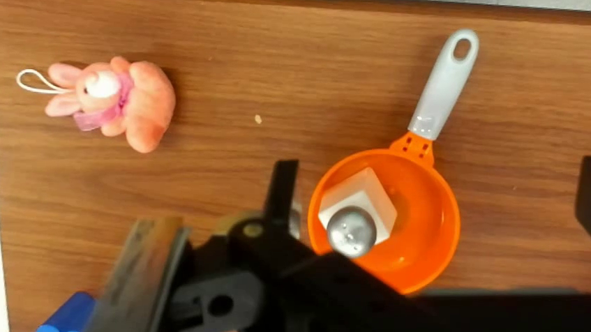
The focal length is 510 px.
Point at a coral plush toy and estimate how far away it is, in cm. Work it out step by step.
Position in the image: (115, 95)
Opposite edges: (82, 130), (107, 62)
Apparent size = √((107 - 82)² + (130 - 62)²) = 72 px
True size ≈ 4.4 cm
Depth = focal length × true size / apparent size = 510 × 4.4 / 72 = 31.2 cm
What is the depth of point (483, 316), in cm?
8.9
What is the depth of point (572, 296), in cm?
9.6
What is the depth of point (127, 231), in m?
0.360
